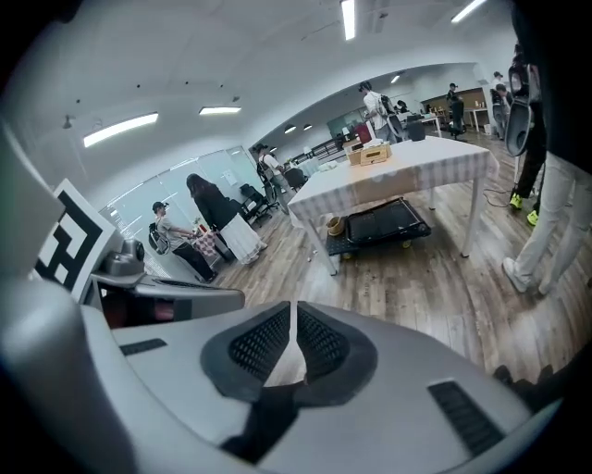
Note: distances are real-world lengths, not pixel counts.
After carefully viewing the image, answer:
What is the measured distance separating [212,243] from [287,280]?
1.57m

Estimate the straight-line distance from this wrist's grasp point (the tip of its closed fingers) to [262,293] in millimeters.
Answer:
1524

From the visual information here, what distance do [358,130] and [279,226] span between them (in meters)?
2.17

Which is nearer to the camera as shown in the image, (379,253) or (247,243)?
(379,253)

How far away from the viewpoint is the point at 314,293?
115.8 centimetres

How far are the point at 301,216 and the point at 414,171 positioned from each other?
2.269ft

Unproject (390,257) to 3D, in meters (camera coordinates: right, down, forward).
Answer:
(0.828, 0.199, 1.052)

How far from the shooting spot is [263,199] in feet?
12.46

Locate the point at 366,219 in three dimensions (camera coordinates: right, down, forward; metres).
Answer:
(0.730, -0.149, 1.310)

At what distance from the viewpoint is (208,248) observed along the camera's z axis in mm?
2206

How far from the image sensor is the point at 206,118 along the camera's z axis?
289.7 cm

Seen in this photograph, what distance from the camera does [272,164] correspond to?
2610mm

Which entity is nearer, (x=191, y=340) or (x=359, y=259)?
(x=191, y=340)

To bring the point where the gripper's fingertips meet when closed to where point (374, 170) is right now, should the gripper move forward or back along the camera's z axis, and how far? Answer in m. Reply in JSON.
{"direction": "forward", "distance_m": 0.559}

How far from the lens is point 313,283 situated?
49.52 inches

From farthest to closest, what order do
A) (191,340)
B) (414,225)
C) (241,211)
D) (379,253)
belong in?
(241,211), (379,253), (414,225), (191,340)

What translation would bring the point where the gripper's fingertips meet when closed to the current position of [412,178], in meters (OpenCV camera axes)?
(0.581, -0.328, 0.427)

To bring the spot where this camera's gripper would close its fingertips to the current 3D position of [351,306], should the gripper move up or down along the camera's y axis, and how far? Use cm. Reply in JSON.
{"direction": "down", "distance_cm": 47.1}

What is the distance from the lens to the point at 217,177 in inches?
133.78

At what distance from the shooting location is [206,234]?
2155 millimetres

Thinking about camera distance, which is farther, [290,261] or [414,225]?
[290,261]

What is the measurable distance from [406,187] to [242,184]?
14.196 ft

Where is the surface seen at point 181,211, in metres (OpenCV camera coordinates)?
(-2.440, -0.502, 2.534)

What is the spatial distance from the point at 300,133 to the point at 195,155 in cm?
356.1

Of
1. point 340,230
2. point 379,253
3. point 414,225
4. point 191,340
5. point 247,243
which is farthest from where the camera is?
point 247,243

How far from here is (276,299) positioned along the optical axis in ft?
4.27

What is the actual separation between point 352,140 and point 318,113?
1997 mm
